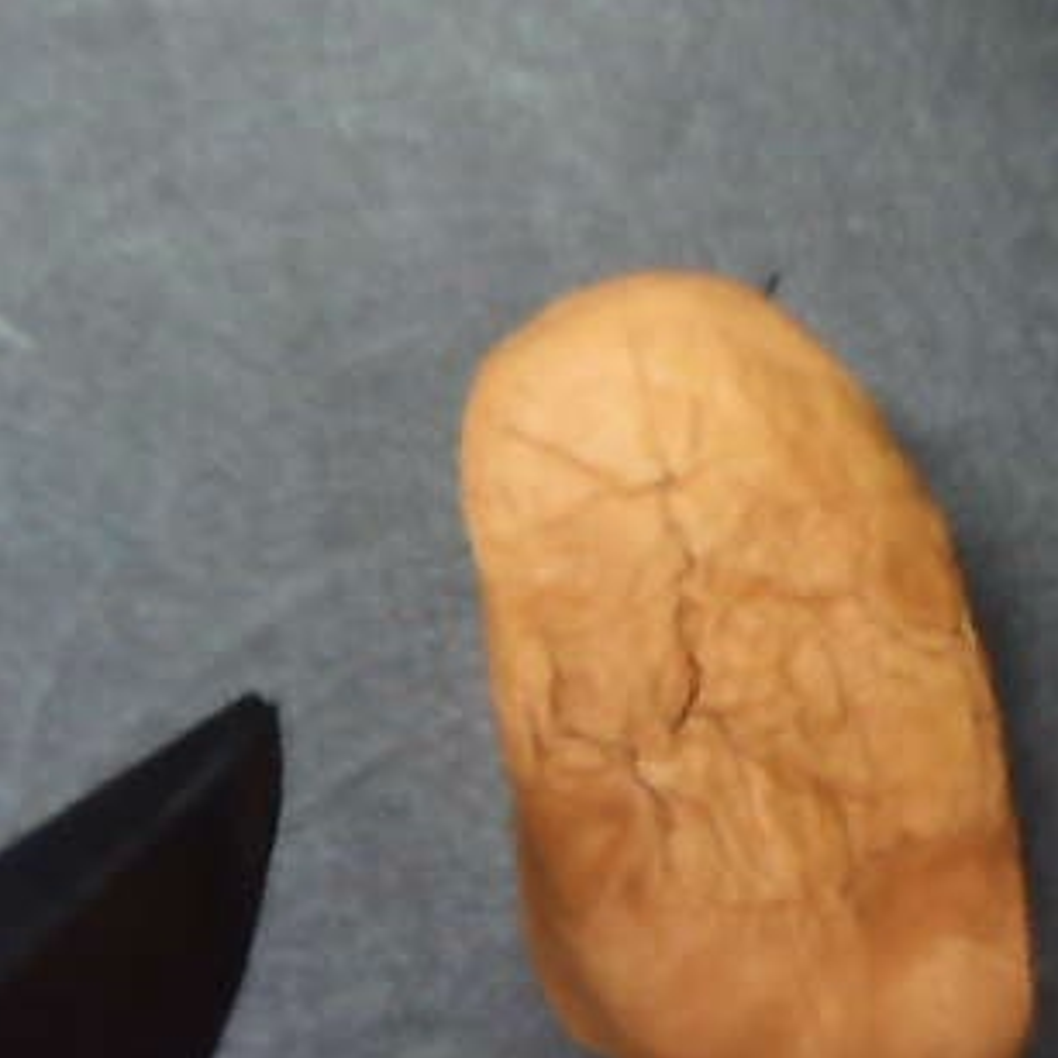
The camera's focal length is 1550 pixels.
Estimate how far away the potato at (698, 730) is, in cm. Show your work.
Physical span ~ 4.7 cm
Edges: (503, 760), (991, 687)
Apparent span = sqrt((991 - 503)**2 + (760 - 687)**2) = 493 px
Distance from the camera = focal length * physical span / apparent span = 1550 * 4.7 / 493 = 14.8 cm
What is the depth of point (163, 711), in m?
0.185
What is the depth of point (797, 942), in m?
0.138
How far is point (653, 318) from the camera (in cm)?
15.9
